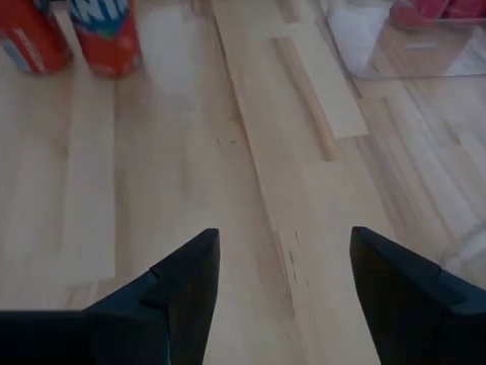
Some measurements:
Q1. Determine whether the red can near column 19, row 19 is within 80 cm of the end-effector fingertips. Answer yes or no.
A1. Yes.

